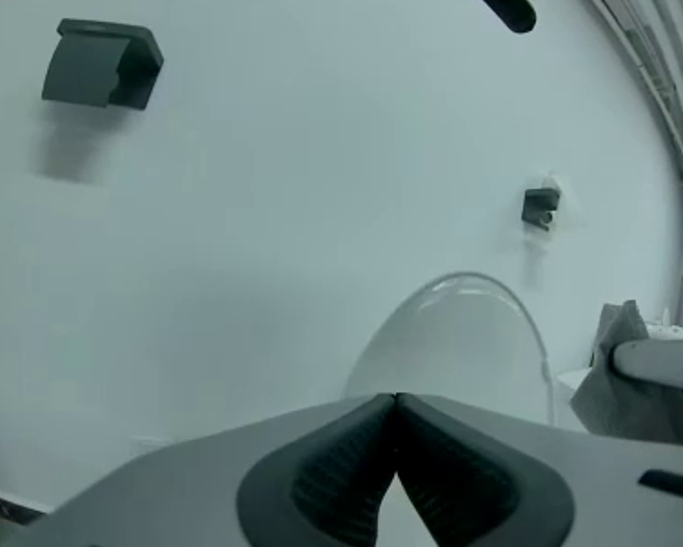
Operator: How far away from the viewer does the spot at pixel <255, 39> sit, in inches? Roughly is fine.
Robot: ~18 inches
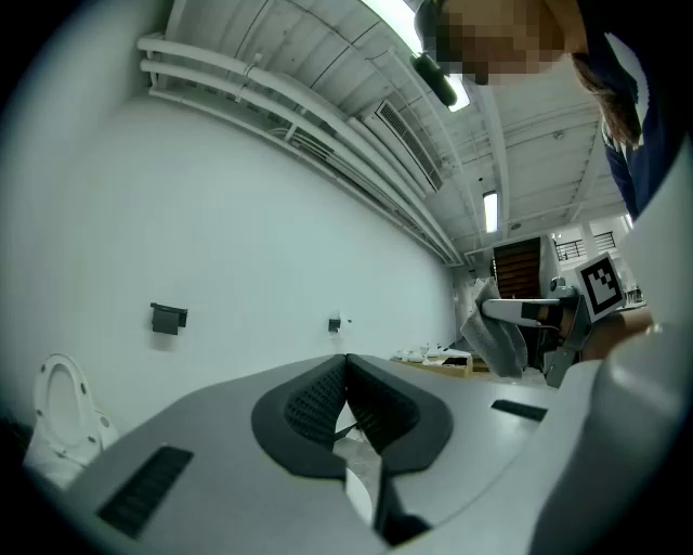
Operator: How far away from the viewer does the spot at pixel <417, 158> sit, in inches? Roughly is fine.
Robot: ~57 inches
